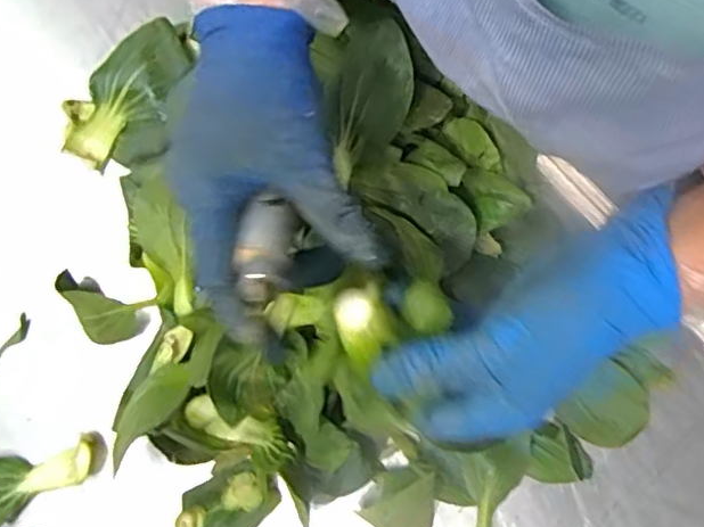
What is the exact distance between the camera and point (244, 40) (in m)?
0.288

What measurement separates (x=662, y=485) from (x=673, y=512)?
0.016 m

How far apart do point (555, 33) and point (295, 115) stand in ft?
0.394

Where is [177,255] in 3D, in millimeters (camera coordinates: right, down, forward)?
(-101, -4, 398)

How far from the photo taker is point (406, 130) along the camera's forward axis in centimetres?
37.1

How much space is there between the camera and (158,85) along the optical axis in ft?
1.377

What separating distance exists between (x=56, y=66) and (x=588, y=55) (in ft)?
1.263

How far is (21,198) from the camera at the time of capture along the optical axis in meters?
0.440

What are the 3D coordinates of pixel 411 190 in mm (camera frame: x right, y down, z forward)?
(33, -40, 374)

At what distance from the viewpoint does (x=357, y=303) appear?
0.273 meters

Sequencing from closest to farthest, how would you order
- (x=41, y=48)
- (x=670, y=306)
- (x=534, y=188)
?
(x=670, y=306)
(x=534, y=188)
(x=41, y=48)

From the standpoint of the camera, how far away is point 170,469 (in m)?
0.460

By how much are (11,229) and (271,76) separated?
0.246 metres

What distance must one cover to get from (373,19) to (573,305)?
199 mm

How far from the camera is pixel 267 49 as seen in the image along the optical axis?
284mm

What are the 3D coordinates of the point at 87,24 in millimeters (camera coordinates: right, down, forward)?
(-177, -160, 467)

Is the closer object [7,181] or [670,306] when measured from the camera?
[670,306]

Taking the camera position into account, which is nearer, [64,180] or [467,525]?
[467,525]

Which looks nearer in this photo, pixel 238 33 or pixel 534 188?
pixel 238 33

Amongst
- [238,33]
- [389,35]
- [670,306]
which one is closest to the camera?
[670,306]

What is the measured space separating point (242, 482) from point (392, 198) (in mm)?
183

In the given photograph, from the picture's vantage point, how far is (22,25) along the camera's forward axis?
0.467m

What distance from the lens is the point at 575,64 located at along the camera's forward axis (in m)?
0.193
